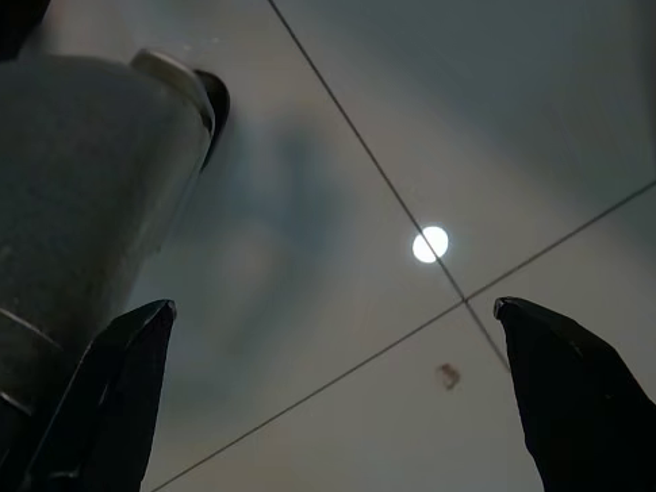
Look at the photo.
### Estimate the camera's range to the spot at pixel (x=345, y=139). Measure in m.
Somewhere near 0.593 m.

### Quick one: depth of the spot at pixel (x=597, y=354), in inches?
3.4 in.

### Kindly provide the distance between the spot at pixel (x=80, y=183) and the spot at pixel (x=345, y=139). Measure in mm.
About 489 mm.

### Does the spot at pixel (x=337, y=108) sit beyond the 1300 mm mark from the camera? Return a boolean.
false

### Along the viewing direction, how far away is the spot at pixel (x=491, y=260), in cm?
Estimated at 67.0 cm.

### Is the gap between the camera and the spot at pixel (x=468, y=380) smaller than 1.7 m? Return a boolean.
true

